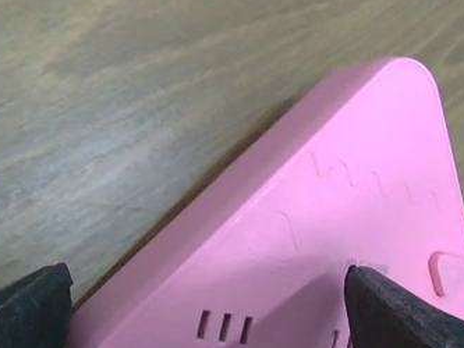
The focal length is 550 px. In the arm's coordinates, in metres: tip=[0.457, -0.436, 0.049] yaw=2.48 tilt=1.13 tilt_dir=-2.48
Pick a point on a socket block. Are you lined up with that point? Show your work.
Socket block: at (337, 237)
Where the gripper would land if lowered vertically: (208, 275)
Error right in the image ≈ 0.033 m
Error up in the image ≈ 0.011 m
Image right, in the arm's axes = (cos(yaw), sin(yaw)) = (cos(2.48), sin(2.48)) = (-0.789, 0.614)
Image up, in the arm's axes = (-sin(yaw), cos(yaw)) = (-0.614, -0.789)
Move = error right × image right + error up × image up = 0.033 × (-0.789, 0.614) + 0.011 × (-0.614, -0.789) = (-0.033, 0.012) m
Target = tip + move = (0.457, -0.436) + (-0.033, 0.012) = (0.424, -0.424) m
Length of the move = √((-0.033)² + 0.012²) = 0.035 m
Lined up (within 0.02 m)? 0.035 ≥ 0.02, so no
